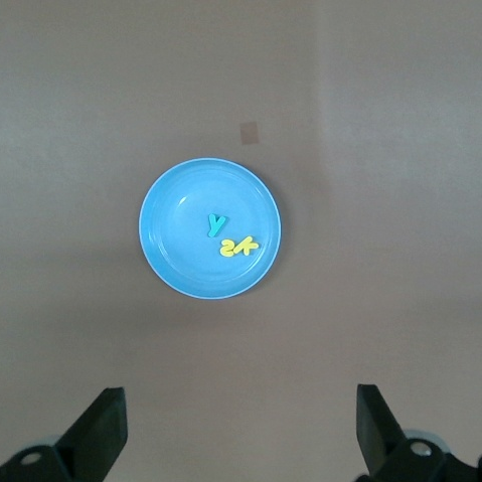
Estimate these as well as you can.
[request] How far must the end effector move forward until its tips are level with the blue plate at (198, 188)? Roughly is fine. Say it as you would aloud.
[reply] Sixteen inches.
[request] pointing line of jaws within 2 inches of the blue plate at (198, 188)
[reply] No.
